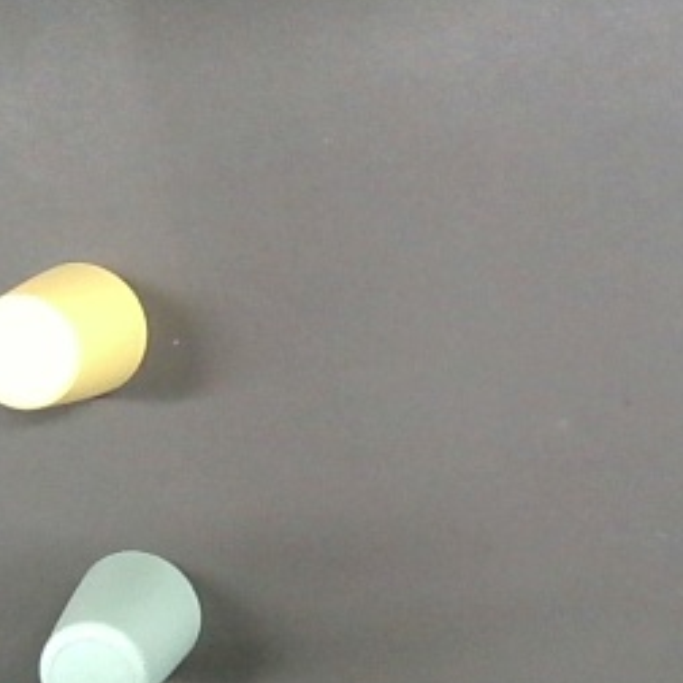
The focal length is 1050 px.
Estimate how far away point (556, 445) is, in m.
0.595
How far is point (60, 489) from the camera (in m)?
0.610
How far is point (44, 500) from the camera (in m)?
0.611
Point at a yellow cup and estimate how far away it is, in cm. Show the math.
Position in the image: (58, 342)
Opposite edges: (27, 281), (85, 397)
Apparent span = sqrt((85 - 27)^2 + (397 - 281)^2) = 130 px
Actual span: about 6.4 cm
Distance = focal length * actual span / apparent span = 1050 * 6.4 / 130 = 51.7 cm
